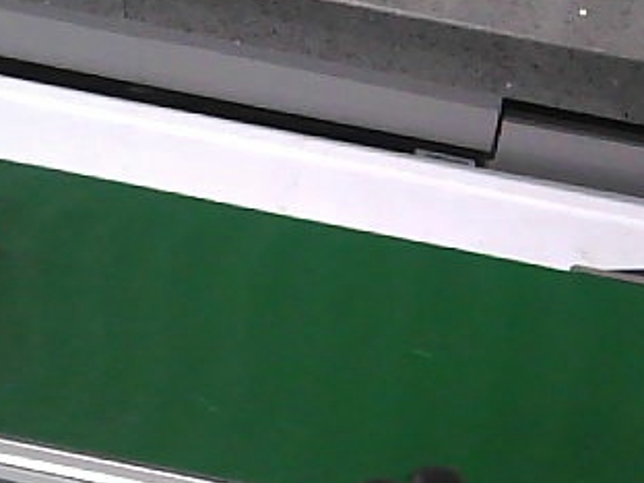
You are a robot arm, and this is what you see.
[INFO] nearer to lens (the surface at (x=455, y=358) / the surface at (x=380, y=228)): The surface at (x=455, y=358)
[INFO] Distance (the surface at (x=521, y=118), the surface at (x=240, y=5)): 17.7 cm
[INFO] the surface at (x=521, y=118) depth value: 60.8 cm
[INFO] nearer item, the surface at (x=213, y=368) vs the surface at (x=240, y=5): The surface at (x=213, y=368)
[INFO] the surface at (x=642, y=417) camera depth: 36.6 cm
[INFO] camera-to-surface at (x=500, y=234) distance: 57.3 cm
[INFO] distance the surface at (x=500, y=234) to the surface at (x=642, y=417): 21.9 cm
